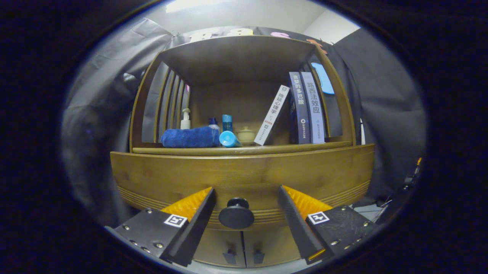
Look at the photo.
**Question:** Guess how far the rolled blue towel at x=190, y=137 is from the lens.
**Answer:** 31.6 centimetres

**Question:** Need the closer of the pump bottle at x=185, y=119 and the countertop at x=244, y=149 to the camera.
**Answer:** the countertop

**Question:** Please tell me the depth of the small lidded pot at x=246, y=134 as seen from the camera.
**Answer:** 46.6 centimetres

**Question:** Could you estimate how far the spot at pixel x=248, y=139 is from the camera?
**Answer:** 46.8 centimetres

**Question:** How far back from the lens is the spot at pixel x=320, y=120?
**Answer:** 29.3 centimetres

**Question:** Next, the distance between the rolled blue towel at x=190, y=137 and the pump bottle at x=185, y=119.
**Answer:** 22.4 centimetres

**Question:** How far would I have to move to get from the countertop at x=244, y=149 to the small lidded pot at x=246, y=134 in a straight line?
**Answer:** 26.0 centimetres

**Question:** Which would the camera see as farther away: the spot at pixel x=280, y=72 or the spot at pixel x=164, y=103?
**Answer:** the spot at pixel x=280, y=72

